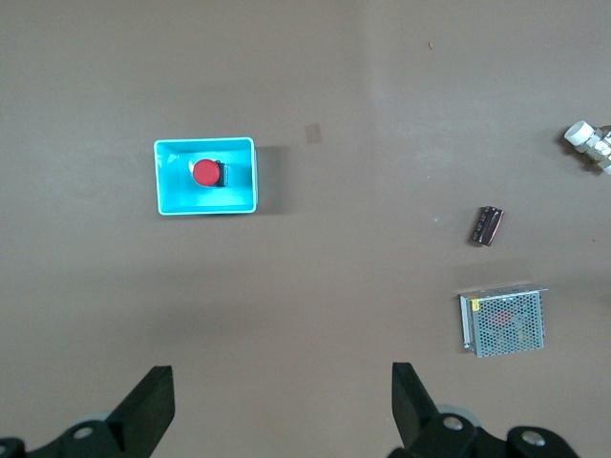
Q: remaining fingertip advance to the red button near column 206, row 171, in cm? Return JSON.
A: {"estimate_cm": 37.3}
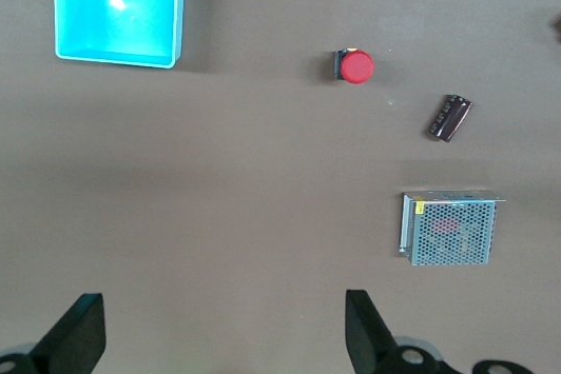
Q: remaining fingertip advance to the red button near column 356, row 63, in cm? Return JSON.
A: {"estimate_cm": 32.2}
